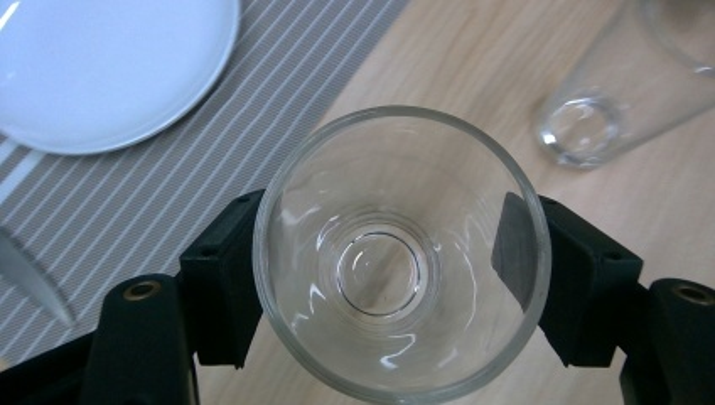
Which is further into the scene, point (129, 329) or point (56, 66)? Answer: point (56, 66)
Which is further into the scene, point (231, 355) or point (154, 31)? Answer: point (154, 31)
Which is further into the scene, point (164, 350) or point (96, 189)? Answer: point (96, 189)
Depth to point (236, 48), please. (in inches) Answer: approx. 10.8 inches
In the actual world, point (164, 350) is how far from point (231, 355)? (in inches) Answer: approx. 0.9 inches
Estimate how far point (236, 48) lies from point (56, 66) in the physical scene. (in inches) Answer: approx. 5.4 inches
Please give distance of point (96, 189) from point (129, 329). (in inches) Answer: approx. 9.6 inches
